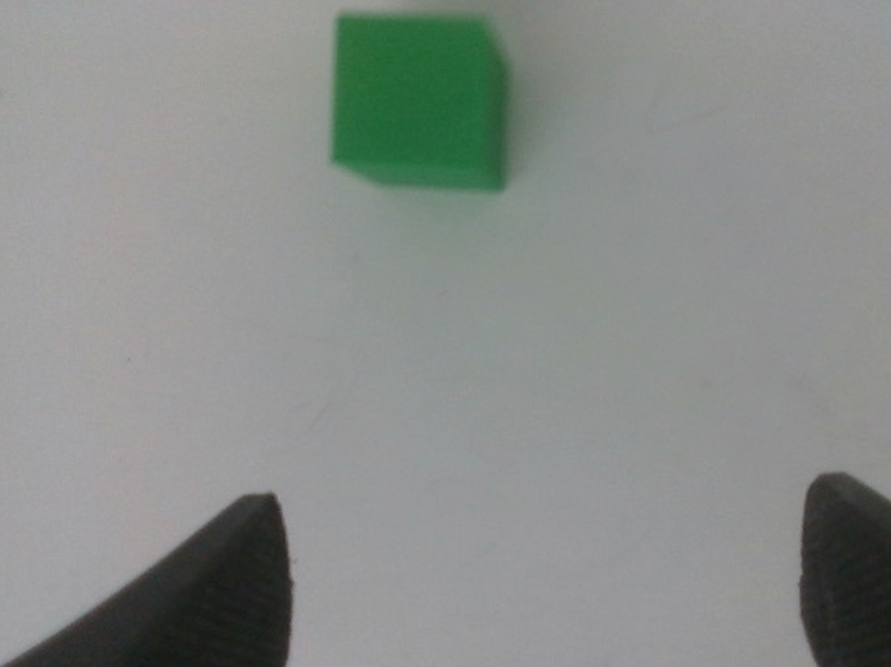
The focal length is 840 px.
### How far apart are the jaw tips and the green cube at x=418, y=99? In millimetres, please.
Roughly 187 millimetres.

